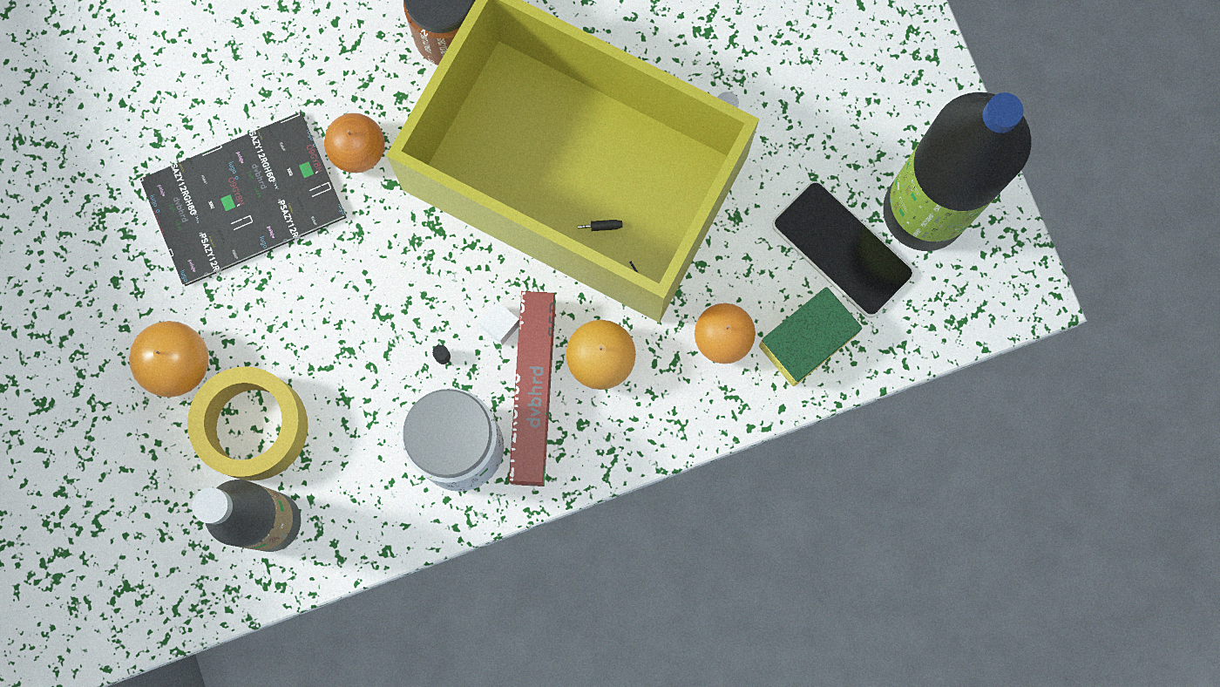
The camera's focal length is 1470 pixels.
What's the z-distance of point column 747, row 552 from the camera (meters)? 2.34 m
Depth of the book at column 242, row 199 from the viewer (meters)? 1.52 m
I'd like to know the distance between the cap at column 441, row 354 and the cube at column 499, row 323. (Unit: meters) 0.07 m
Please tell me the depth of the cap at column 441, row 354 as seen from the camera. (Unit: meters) 1.47 m
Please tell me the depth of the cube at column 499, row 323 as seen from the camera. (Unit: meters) 1.48 m
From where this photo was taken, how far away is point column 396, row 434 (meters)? 1.48 m
